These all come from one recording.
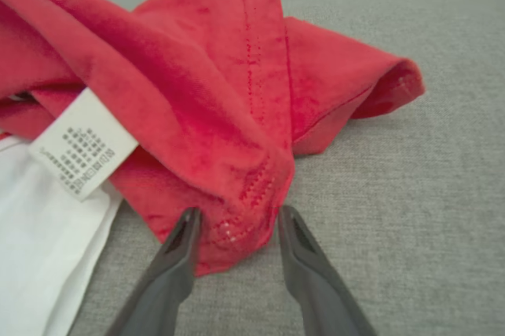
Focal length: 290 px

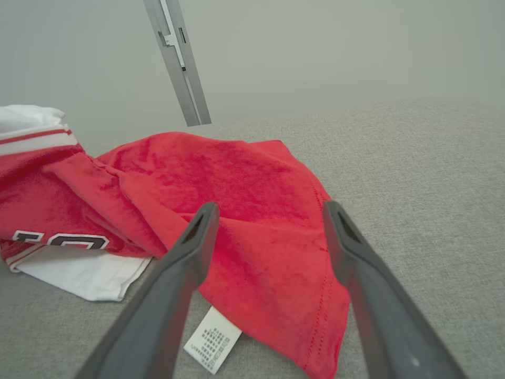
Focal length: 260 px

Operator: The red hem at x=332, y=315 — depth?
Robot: 6.0 inches
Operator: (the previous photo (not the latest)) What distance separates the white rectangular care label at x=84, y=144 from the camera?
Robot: 3.8 inches
